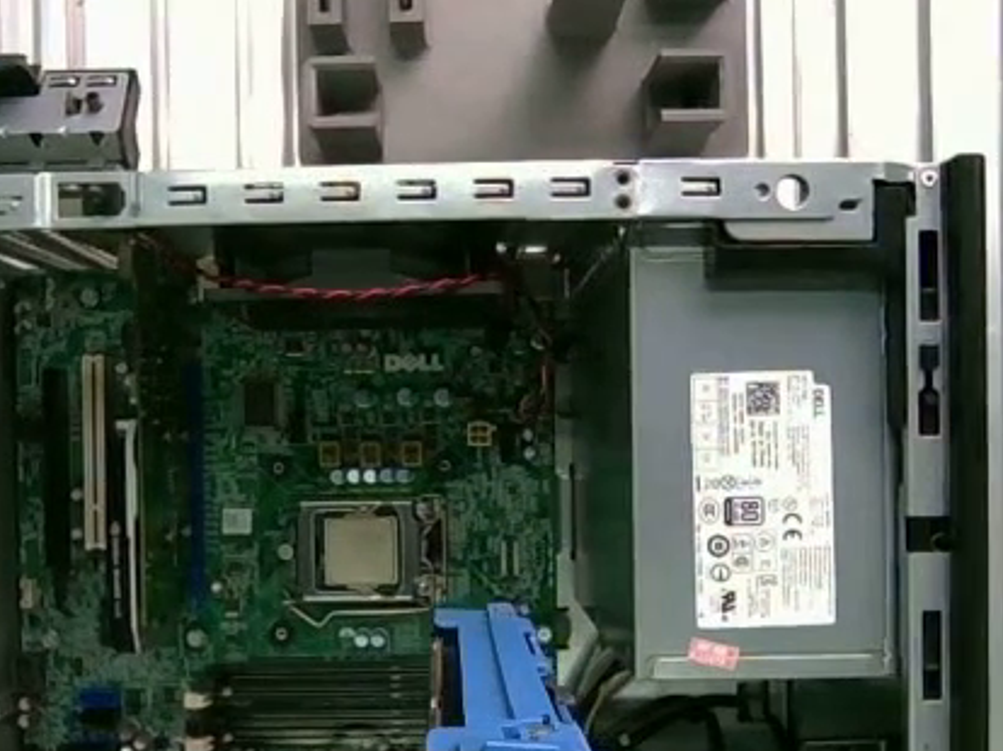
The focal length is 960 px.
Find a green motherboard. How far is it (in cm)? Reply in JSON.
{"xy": [262, 480], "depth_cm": 43.1}
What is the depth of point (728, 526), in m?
0.290
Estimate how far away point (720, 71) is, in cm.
40.1
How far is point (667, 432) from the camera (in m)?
0.290
